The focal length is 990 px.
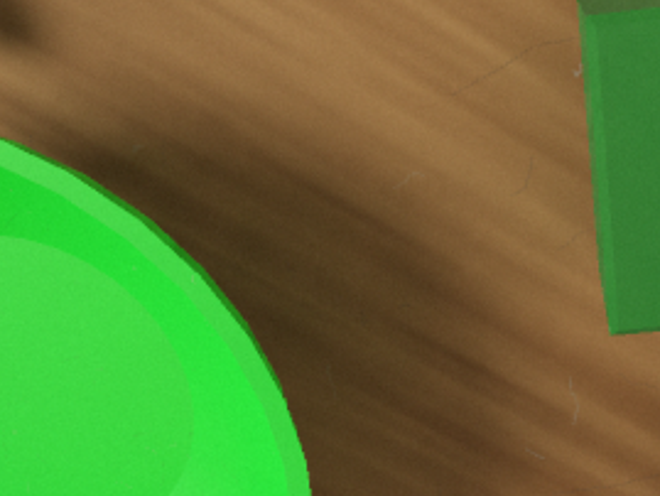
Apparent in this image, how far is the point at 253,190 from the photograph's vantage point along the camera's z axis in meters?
0.15

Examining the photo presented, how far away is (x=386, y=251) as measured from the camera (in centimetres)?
15.3

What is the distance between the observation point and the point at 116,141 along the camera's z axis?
0.16m

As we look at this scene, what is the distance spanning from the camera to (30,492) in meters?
0.18

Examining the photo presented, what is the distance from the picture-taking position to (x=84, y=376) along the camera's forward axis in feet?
0.55

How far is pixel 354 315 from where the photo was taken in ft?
0.52
